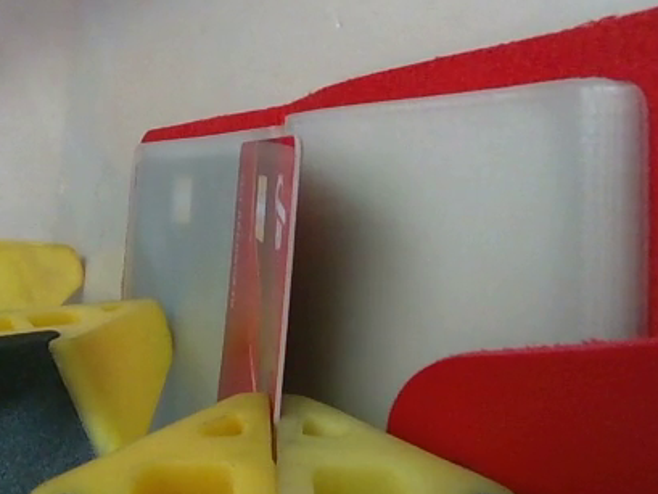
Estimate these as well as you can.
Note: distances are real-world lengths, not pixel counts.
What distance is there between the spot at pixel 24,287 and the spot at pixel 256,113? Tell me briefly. Somewhere around 12.1 centimetres.
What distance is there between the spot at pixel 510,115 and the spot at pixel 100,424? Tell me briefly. Somewhere around 9.0 centimetres.
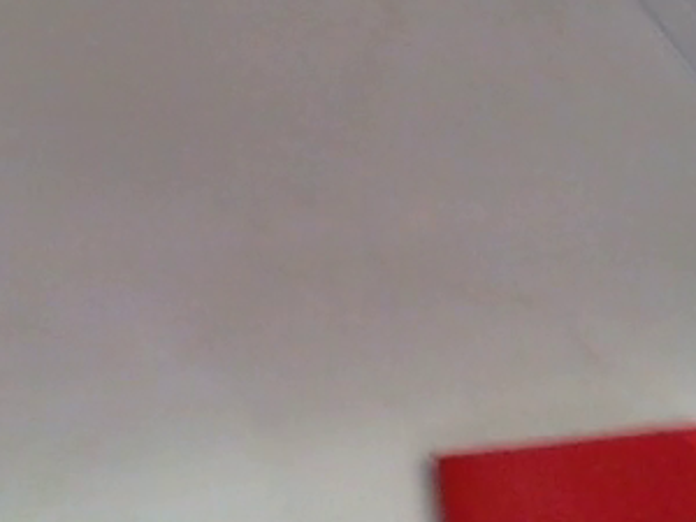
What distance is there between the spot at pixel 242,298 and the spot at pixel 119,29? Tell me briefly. Somewhere around 9.0 centimetres.
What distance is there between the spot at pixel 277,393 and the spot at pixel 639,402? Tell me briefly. Somewhere around 10.9 centimetres.
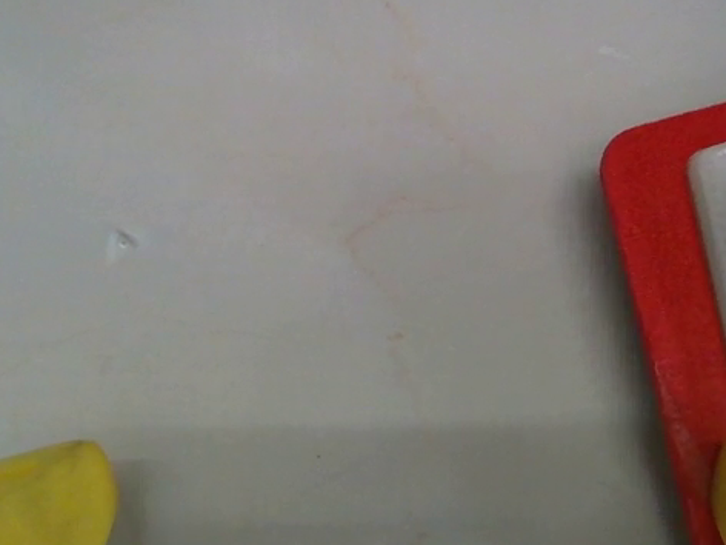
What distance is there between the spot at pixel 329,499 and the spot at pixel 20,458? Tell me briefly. Somewhere around 4.8 centimetres.
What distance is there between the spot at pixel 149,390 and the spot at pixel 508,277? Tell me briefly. Somewhere around 6.5 centimetres.
